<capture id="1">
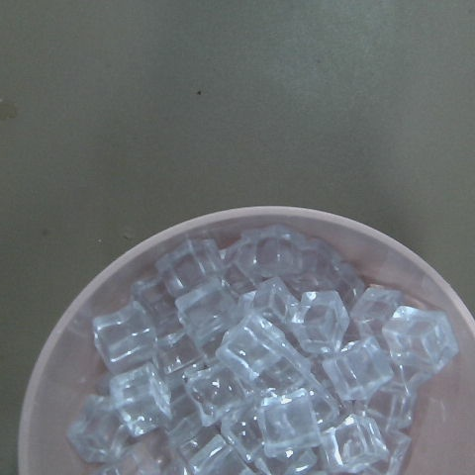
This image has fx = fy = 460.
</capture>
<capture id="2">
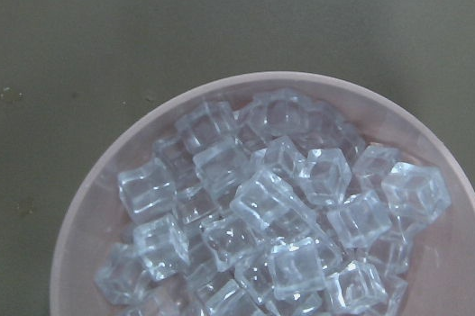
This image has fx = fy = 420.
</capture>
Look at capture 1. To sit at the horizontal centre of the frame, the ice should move right.
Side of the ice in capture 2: left.
